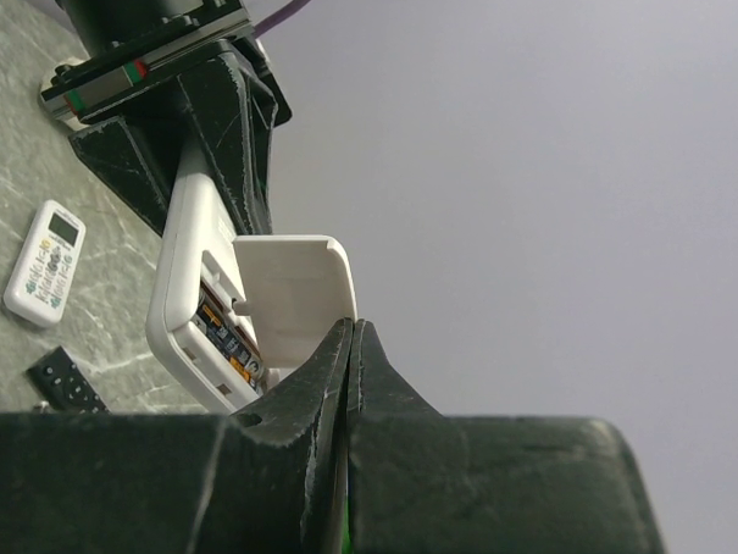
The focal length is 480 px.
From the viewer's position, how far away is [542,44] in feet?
2.247

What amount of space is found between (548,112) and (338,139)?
12.28 inches

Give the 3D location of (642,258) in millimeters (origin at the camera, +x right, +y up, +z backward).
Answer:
(364, 25, -634)

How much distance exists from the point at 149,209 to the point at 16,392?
31.8 centimetres

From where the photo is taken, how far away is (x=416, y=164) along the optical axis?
71.7cm

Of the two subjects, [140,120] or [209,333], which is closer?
[209,333]

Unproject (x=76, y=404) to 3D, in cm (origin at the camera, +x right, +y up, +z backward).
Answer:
(-25.9, -11.3, -42.2)

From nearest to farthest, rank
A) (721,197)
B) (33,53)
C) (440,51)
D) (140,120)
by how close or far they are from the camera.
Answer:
(140,120)
(33,53)
(721,197)
(440,51)

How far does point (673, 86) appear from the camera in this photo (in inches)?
25.15

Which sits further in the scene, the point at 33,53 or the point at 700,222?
the point at 700,222

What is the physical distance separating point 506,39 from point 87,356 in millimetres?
683

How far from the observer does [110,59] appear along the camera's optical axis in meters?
0.166

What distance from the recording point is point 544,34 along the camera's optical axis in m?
0.685

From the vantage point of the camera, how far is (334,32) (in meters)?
0.764

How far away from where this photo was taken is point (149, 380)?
54.4 centimetres

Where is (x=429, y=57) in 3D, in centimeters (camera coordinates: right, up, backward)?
(9.3, 33.3, -72.4)

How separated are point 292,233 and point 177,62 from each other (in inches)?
23.30

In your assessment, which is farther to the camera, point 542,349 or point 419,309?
point 419,309

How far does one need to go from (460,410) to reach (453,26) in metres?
0.570

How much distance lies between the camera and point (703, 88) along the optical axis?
630mm

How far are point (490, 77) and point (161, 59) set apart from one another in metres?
0.626

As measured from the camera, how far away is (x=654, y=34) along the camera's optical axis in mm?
649

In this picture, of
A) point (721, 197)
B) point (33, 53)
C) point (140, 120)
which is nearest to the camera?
point (140, 120)
